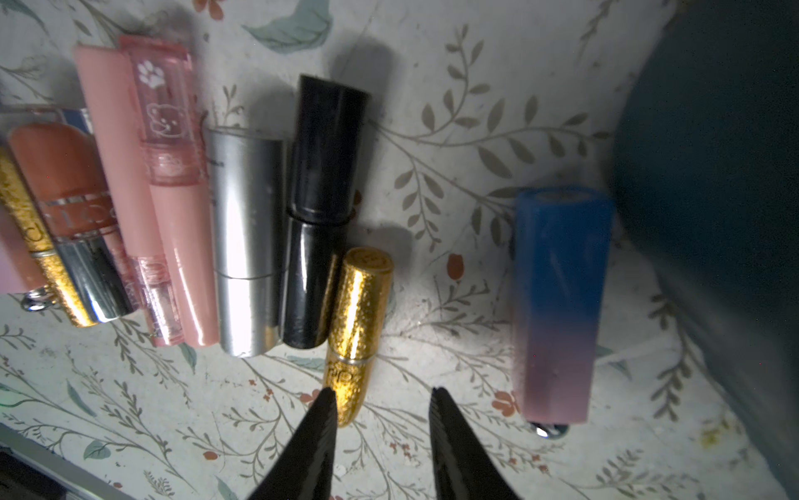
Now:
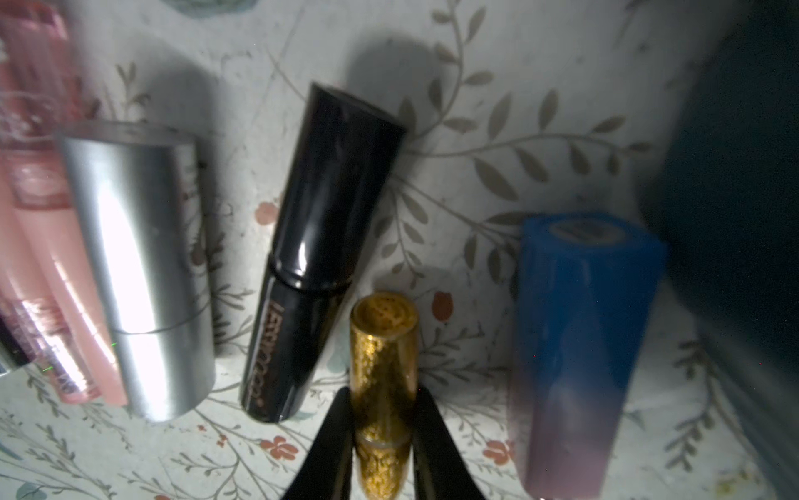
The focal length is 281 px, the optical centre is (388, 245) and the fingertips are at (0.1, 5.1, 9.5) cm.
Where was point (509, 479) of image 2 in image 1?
[515, 431]
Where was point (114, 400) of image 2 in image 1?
[196, 344]
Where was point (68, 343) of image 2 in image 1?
[167, 294]
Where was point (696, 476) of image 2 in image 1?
[682, 426]
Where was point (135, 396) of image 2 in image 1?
[226, 332]
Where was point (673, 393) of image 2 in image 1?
[651, 343]
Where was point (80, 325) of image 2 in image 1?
[178, 281]
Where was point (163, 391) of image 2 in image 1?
[248, 329]
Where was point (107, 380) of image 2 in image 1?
[190, 329]
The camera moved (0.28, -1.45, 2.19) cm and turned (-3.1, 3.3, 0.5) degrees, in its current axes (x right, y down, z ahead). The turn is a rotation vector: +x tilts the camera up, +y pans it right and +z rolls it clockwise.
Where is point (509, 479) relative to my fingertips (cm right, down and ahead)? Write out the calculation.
Same point in image 1: (515, 431)
Lens distortion: small
Corrected for the turn = (515, 431) rotated by (3.1, -3.3, -0.5) degrees = (494, 405)
Parallax in y = 405 - 479 = -74 px
Pixels from centre = 405 - 245 = 160 px
Depth = (focal length × move down - pixels from centre × move ahead) / parallax = (281 × (-1.45) - 160 × 2.19) / (-74) = (-407.45 - 350.4) / (-74) = -757.85 / (-74) = 10.2 cm
Right of the camera ≈ 4.4 cm
Down from the camera ≈ 8.0 cm
Offset = (right, down, depth) - fingertips = (4.4, 8.0, 10.2) - (0.1, 5.1, 9.5) = (4.3, 2.9, 0.7) cm
Between the fingers? no
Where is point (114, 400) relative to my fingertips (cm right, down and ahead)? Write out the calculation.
Same point in image 1: (196, 344)
Lens distortion: small
Corrected for the turn = (196, 344) rotated by (3.1, -3.3, -0.5) degrees = (176, 333)
Parallax in y = 333 - 400 = -67 px
Pixels from centre = 333 - 245 = 88 px
Depth = (focal length × move down - pixels from centre × move ahead) / parallax = (281 × (-1.45) - 88 × 2.19) / (-67) = (-407.45 - 192.72) / (-67) = -600.17 / (-67) = 9.0 cm
Right of the camera ≈ -8.8 cm
Down from the camera ≈ 4.6 cm
Offset = (right, down, depth) - fingertips = (-8.8, 4.6, 9.0) - (0.1, 5.1, 9.5) = (-8.9, -0.5, -0.5) cm
Between the fingers? no
